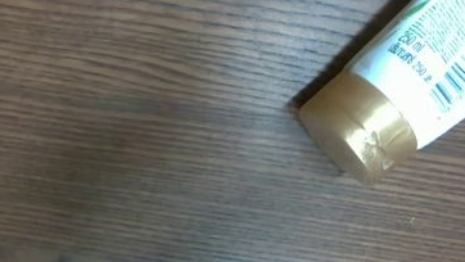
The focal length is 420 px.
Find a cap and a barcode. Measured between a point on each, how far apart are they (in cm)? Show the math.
Cap: pixel (356, 123), depth ≈ 17.2 cm
Barcode: pixel (450, 89), depth ≈ 16.9 cm
Offset in the image plane ≈ 4.0 cm
Depth offset = 17.2 − 16.9 = 0.3 cm
Total distance = √(offset in the image plane² + depth offset²) = √(4.0² + 0.3²) = 4.0 cm
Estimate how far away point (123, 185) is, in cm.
22.5
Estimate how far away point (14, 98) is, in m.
0.219
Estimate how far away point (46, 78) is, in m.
0.217
